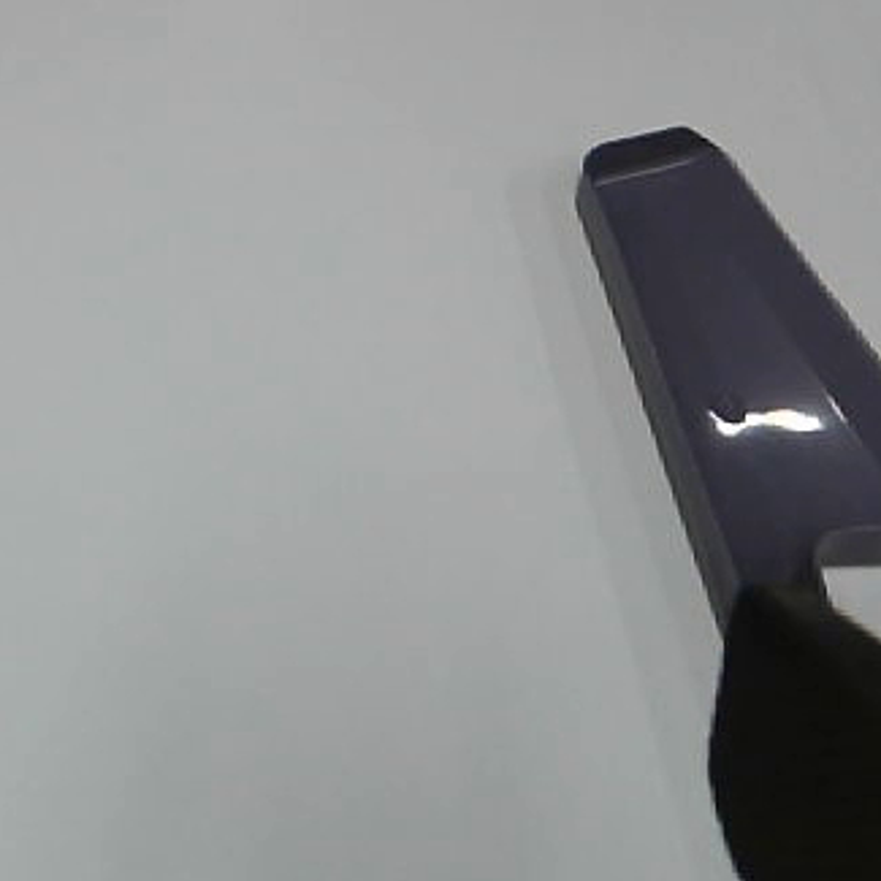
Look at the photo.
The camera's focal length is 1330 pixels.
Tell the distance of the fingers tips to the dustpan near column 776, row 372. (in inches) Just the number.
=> 15.8
